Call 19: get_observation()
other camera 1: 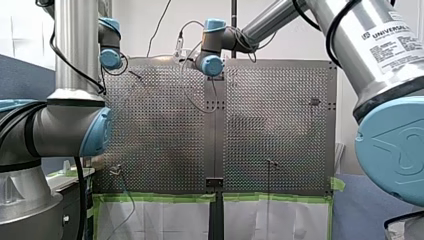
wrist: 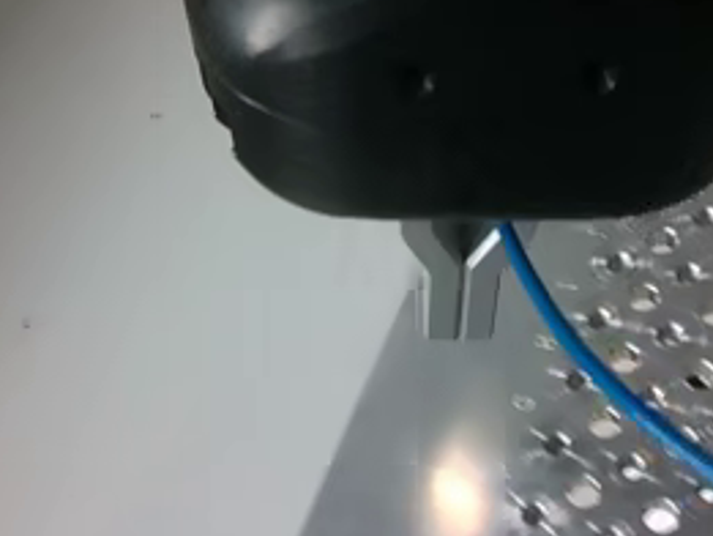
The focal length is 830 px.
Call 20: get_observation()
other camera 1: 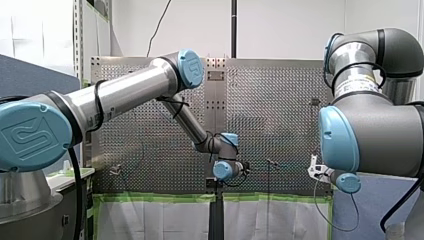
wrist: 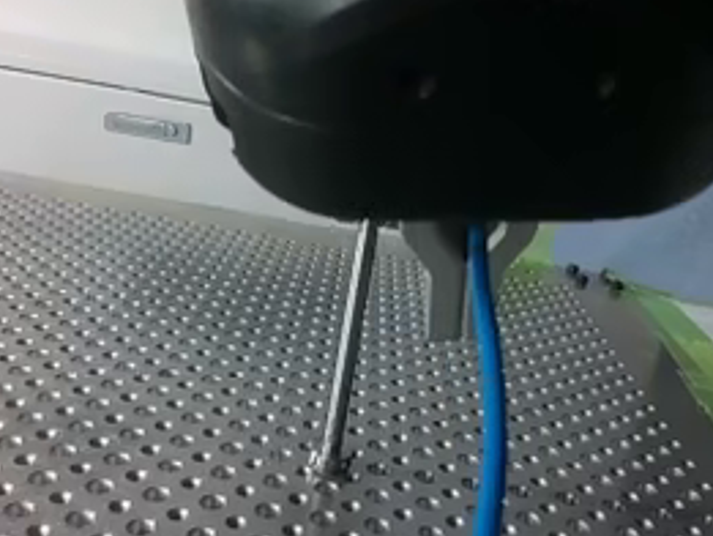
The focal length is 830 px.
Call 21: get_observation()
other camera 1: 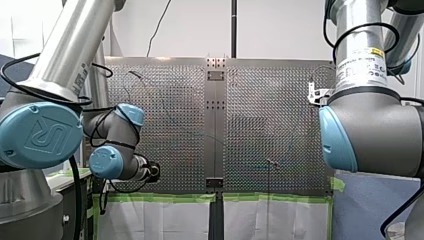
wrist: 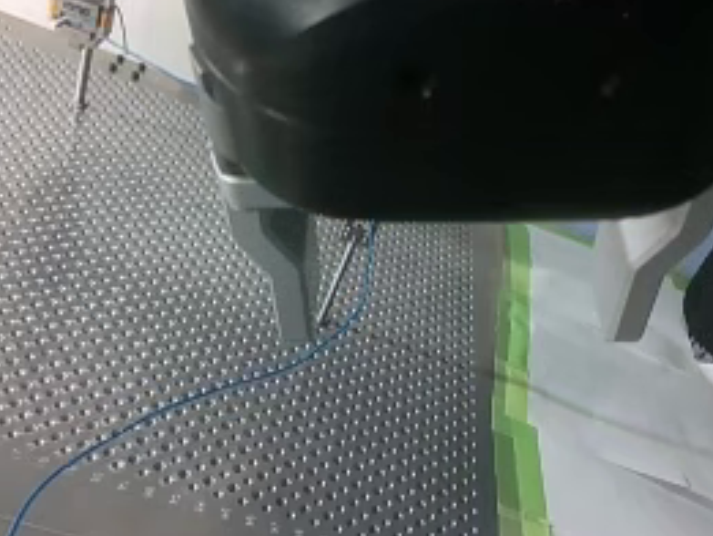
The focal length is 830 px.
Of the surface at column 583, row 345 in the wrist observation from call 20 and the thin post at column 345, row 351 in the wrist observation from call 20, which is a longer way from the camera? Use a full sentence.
The surface at column 583, row 345 in the wrist observation from call 20 is the more distant one.
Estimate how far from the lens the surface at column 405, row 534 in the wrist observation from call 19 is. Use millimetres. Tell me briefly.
Estimated at 223 mm.
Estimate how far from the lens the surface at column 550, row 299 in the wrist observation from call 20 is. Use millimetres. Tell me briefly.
Close to 618 mm.
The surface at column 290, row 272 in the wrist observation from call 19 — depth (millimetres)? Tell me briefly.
The depth is 294 mm.
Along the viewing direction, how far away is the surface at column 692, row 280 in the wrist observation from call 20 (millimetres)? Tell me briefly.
About 850 mm.
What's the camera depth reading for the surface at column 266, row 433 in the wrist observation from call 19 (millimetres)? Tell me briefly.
I'd estimate 263 mm.
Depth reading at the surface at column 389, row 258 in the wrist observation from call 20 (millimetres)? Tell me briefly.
645 mm, roughly.
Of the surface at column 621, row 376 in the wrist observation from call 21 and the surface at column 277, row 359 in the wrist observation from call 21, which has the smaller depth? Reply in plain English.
Closer: the surface at column 277, row 359 in the wrist observation from call 21
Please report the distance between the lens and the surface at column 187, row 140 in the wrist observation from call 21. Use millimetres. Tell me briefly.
It's 1042 mm away.
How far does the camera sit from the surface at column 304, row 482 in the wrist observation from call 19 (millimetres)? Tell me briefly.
Its depth is about 247 mm.
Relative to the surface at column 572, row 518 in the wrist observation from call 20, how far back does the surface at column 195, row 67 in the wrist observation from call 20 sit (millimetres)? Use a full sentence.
The surface at column 195, row 67 in the wrist observation from call 20 is 966 mm farther back.
